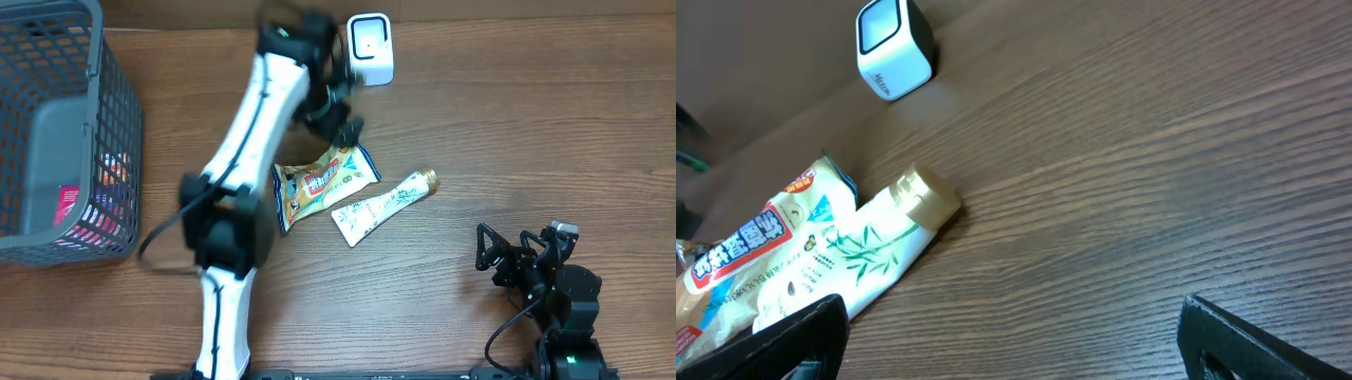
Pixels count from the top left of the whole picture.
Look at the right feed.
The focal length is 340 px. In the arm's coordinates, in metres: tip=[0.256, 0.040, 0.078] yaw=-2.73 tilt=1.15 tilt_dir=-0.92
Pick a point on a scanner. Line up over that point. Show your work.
Scanner: pixel (892, 48)
Where the gripper would land: (1105, 371)
Gap right in the image ≈ -0.189 m
Gap up in the image ≈ 0.360 m
Image right, in the arm's axes = (cos(yaw), sin(yaw)) = (cos(-2.73), sin(-2.73)) = (-0.916, -0.400)
Image up, in the arm's axes = (-sin(yaw), cos(yaw)) = (0.400, -0.916)
Move = gap right × image right + gap up × image up = -0.189 × (-0.916, -0.400) + 0.360 × (0.400, -0.916) = (0.317, -0.254) m
New position = tip + move = (0.256, 0.040) + (0.317, -0.254) = (0.573, -0.214) m
Distance to move = √(0.317² + (-0.254)²) = 0.406 m
Already lined up (within 0.02 m)? 0.406 ≥ 0.02, so no
